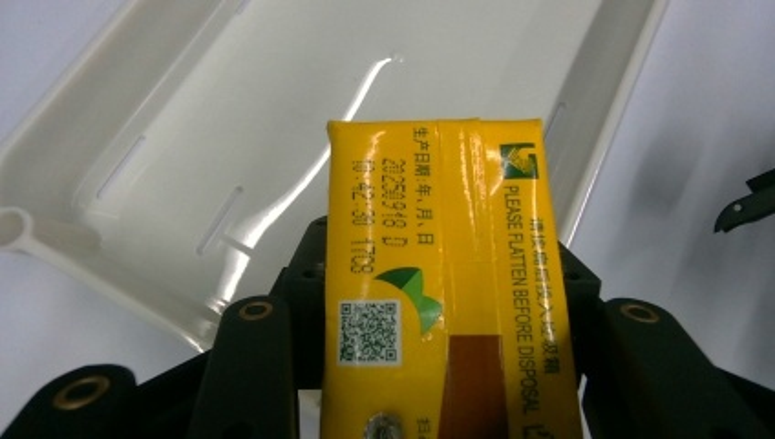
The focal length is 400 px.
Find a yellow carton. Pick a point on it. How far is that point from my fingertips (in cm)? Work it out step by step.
Where the fingertips would meet: pixel (421, 245), depth ≈ 11.4 cm
Yellow carton: pixel (450, 359), depth ≈ 6.8 cm
Forward = object depth − fingertip depth = 6.8 − 11.4 = -4.6 cm
Right of the fingertips ≈ 0.1 cm
Down from the fingertips ≈ 1.7 cm
Distance = √(forward² + right² + down²) = √((-4.6)² + 0.1² + 1.7²) = 4.9 cm
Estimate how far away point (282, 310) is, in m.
0.074
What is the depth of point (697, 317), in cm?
18.1
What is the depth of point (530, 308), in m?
0.071
